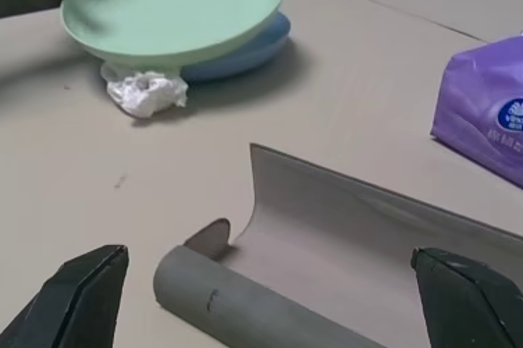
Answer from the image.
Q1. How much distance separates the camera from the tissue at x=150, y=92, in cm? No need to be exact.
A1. 40 centimetres

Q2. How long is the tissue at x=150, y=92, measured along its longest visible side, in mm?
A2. 62 millimetres

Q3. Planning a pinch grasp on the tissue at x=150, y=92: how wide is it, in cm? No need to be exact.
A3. 4 centimetres

